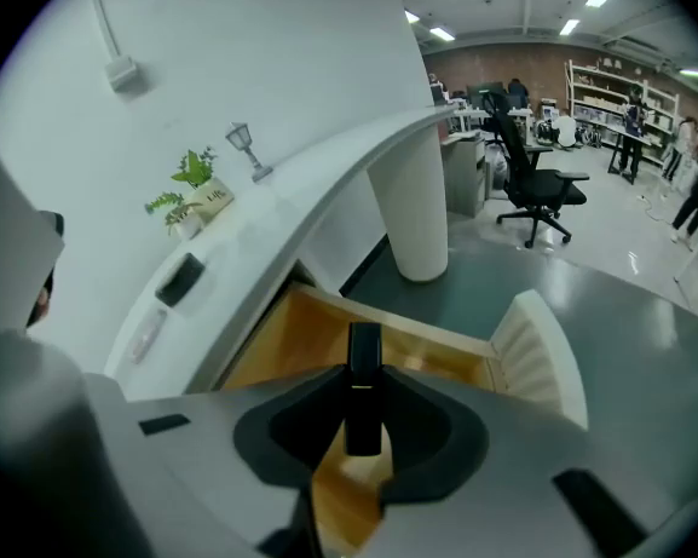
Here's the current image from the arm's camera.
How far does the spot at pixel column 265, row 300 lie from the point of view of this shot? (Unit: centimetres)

9.2cm, roughly.

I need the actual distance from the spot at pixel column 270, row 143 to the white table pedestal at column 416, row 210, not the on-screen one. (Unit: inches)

Roughly 23.2in in a straight line.

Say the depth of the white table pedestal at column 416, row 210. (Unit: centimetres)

Roughly 61.0cm.

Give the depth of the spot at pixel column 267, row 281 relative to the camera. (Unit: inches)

Roughly 3.6in from the viewpoint.

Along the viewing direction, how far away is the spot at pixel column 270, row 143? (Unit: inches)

It's roughly 21.7in from the lens.

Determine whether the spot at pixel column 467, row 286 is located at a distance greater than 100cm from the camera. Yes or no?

no

